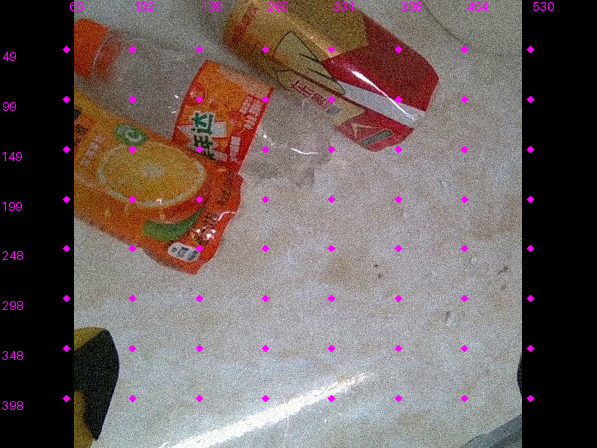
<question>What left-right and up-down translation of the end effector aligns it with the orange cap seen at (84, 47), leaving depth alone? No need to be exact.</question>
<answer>Left: 123 millimetres / up: 53 millimetres.</answer>
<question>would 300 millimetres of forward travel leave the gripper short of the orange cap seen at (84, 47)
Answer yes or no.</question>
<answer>No.</answer>
